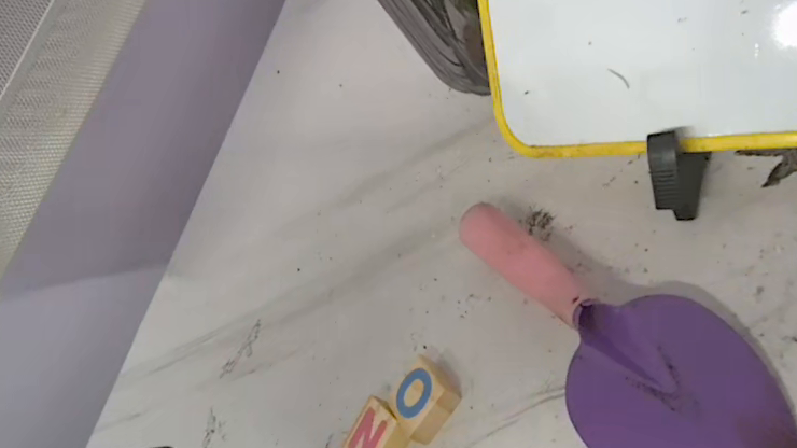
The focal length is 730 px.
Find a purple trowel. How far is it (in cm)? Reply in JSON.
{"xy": [679, 408], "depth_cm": 27.3}
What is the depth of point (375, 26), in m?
0.605
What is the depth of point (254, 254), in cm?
57.0
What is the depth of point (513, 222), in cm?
37.3
